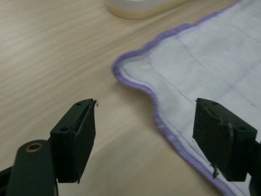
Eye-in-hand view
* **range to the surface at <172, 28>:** 213mm.
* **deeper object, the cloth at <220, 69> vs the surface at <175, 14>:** The surface at <175, 14>.
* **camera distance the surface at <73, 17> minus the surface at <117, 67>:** 37mm.
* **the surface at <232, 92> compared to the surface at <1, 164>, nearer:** The surface at <1, 164>.
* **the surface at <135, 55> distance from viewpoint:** 186mm.
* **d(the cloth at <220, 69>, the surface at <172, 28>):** 74mm.
